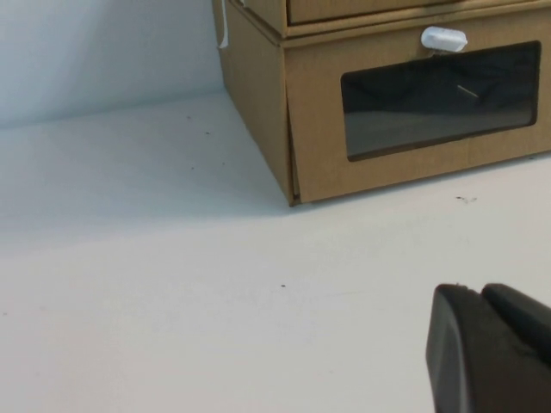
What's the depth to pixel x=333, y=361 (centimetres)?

Around 29.9 cm.

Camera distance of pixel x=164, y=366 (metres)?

Close to 0.305 m.

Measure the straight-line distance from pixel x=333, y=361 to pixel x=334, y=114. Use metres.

Close to 0.182 m.

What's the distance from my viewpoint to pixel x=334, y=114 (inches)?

Roughly 15.3 in from the viewpoint.

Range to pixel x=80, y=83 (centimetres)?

Roughly 60.4 cm.

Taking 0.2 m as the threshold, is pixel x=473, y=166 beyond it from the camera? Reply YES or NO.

YES

